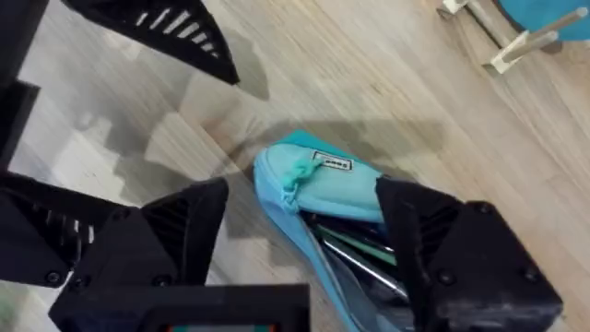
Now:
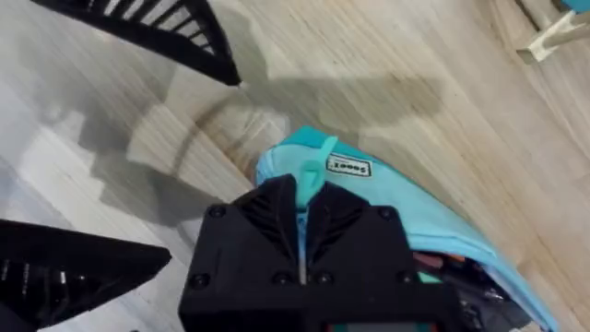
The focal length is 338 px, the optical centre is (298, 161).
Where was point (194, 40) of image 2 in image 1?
[202, 47]
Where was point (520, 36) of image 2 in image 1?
[484, 53]
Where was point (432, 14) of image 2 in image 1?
[407, 35]
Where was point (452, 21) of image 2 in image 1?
[424, 41]
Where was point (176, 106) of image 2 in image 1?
[188, 115]
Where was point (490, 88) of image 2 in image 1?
[461, 98]
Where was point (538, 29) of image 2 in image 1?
[500, 47]
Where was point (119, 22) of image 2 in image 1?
[146, 31]
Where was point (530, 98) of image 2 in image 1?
[498, 106]
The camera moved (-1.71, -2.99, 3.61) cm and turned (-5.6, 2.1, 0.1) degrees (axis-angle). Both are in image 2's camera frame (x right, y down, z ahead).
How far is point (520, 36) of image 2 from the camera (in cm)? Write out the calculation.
In image 1: (484, 53)
Lens distortion: small
Corrected for the turn = (484, 53) rotated by (5.6, -2.1, -0.1) degrees = (474, 18)
Shift in x = 474 - 520 = -46 px
Pixels from centre = 474 - 298 = 176 px
Depth = (focal length * move right - pixels from centre * move ahead) / shift = (338 * (-1.71) - 176 * 3.61) / (-46) = (-577.98 - 635.36) / (-46) = -1213.34 / (-46) = 26.4 cm
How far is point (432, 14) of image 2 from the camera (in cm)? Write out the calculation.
In image 1: (407, 35)
Lens distortion: small
Corrected for the turn = (407, 35) rotated by (5.6, -2.1, -0.1) degrees = (398, -3)
Shift in x = 398 - 432 = -34 px
Pixels from centre = 398 - 298 = 100 px
Depth = (focal length * move right - pixels from centre * move ahead) / shift = (338 * (-1.71) - 100 * 3.61) / (-34) = (-577.98 - 361) / (-34) = -938.98 / (-34) = 27.6 cm
